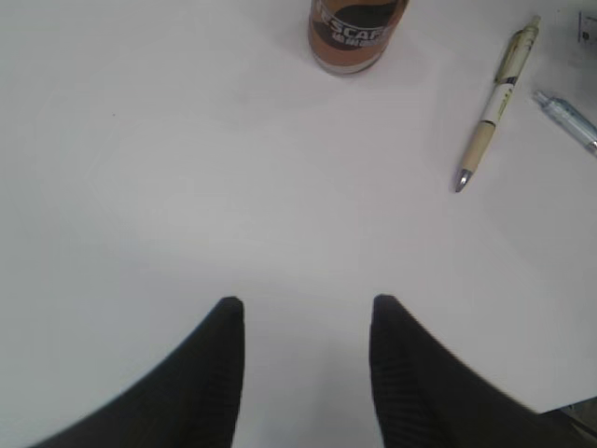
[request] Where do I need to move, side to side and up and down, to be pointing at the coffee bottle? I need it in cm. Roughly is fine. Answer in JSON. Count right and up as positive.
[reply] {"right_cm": 3, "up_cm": 7}
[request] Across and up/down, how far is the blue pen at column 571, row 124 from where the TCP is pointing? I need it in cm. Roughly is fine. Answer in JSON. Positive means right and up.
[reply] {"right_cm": 20, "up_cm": 1}
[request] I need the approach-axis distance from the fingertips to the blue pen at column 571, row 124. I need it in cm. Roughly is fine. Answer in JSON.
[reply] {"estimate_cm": 24}
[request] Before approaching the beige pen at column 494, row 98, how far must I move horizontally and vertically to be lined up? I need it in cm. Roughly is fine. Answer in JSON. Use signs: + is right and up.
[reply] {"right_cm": 14, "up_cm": 3}
